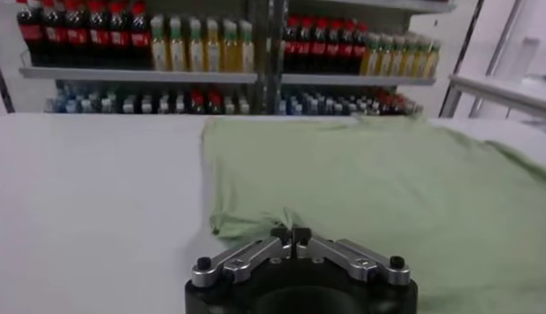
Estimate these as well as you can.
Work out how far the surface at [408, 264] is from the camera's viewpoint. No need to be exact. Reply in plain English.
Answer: In this image, the depth of the surface at [408, 264] is roughly 30 centimeters.
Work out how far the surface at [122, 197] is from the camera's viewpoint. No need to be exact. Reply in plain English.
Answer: In this image, the depth of the surface at [122, 197] is roughly 35 centimeters.
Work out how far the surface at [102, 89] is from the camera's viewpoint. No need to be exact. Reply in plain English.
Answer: In this image, the depth of the surface at [102, 89] is roughly 138 centimeters.
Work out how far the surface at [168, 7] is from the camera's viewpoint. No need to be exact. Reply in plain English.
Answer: In this image, the depth of the surface at [168, 7] is roughly 135 centimeters.
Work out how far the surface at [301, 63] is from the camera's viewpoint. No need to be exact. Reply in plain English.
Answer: In this image, the depth of the surface at [301, 63] is roughly 135 centimeters.
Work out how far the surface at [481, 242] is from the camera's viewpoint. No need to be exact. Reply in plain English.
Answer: In this image, the depth of the surface at [481, 242] is roughly 34 centimeters.
